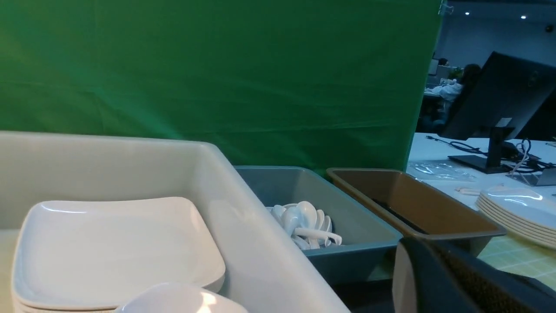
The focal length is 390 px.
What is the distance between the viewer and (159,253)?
21.41 inches

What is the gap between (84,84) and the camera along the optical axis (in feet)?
1.89

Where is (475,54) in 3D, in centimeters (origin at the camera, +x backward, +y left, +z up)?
(-523.4, -260.7, 141.2)

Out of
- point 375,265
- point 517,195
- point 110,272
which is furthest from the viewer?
point 517,195

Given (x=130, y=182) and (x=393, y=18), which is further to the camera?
(x=393, y=18)

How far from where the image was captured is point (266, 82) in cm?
70.7

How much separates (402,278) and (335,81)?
0.70 meters

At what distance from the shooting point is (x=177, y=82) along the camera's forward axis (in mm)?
636

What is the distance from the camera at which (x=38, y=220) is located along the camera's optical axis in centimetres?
53.3

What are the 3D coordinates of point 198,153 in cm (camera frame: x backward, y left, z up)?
(-65.4, 13.4, 1.3)

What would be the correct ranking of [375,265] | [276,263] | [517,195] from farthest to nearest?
[517,195]
[375,265]
[276,263]

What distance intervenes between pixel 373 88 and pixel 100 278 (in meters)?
0.61

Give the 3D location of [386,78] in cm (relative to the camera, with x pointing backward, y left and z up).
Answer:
(-83.1, -22.6, 17.6)

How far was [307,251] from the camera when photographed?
52.4cm

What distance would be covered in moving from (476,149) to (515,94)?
40.1 cm

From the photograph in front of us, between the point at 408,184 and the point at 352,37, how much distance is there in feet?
1.20

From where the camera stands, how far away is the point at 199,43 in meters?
0.63

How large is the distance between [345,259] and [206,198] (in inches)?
9.28

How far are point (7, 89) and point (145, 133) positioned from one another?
0.632ft

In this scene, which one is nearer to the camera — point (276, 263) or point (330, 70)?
point (276, 263)

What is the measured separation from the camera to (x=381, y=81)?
0.83m

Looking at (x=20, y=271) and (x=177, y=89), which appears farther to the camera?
(x=177, y=89)

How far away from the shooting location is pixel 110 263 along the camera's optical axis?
1.658ft
